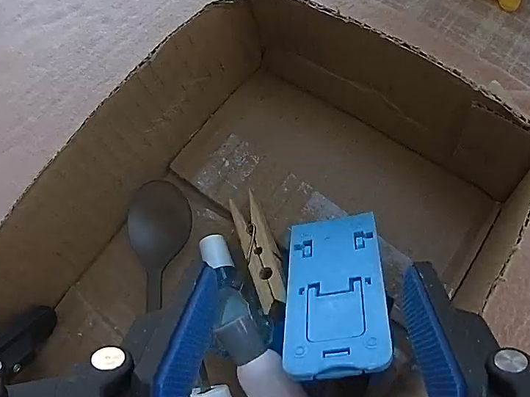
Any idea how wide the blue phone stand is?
about 1.5 inches
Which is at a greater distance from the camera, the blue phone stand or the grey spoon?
the grey spoon
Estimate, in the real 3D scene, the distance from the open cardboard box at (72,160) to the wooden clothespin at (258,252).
about 3.6 inches
